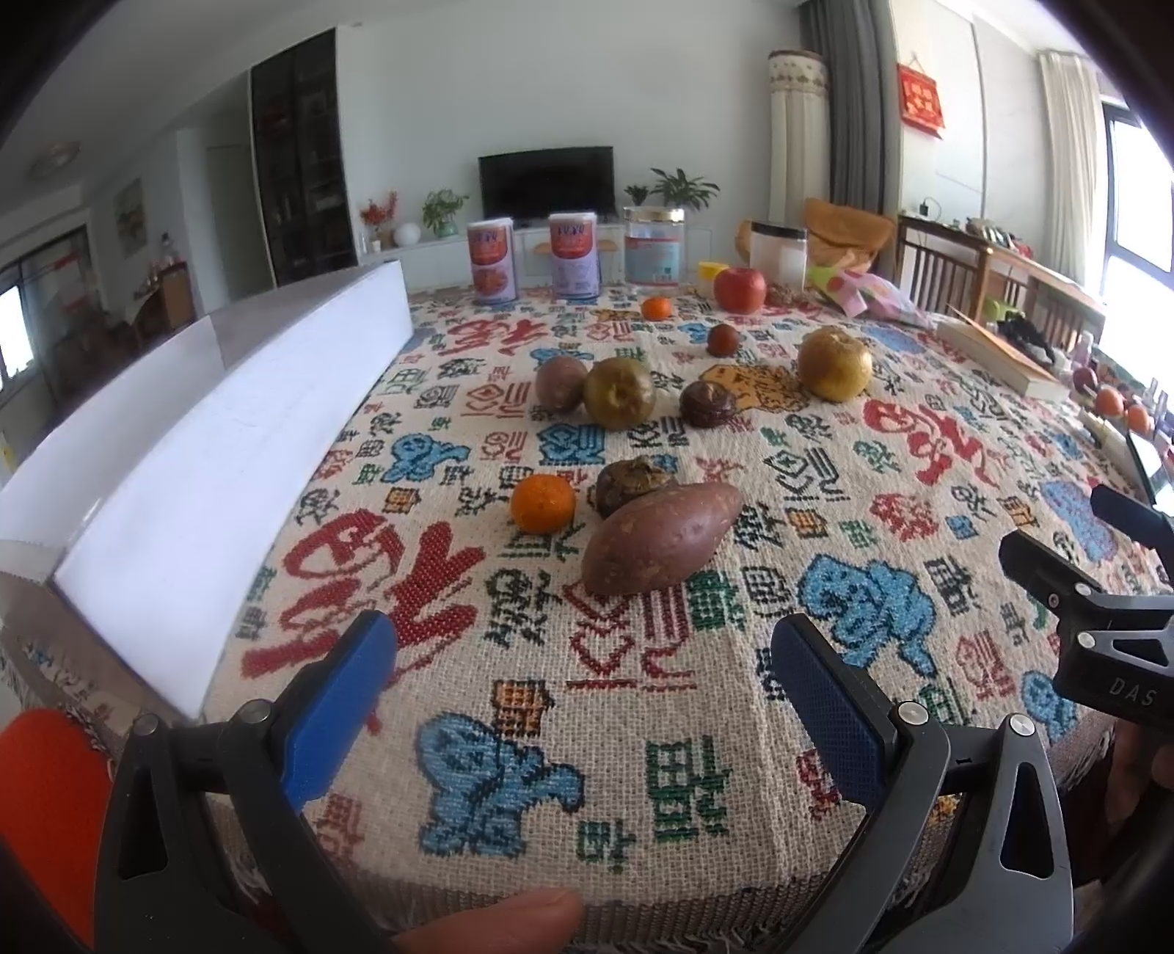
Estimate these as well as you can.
Q1. Wider than 1.6 centimetres? I mean the small orange at pixel column 542, row 501.
A1. yes

Q2. Looking at this photo, is the small orange at pixel column 542, row 501 or the brown sweet potato at pixel column 660, row 536 farther from where the picture was taken?
A2. small orange

Q3. If you measured straight from the small orange at pixel column 542, row 501 to the brown sweet potato at pixel column 660, row 536 with a ruler, what would you get? Give it in cm. A rough figure will do.
A3. 7

Q4. I need the width of the brown sweet potato at pixel column 660, row 536. Give it in cm. A rough figure will do.
A4. 4

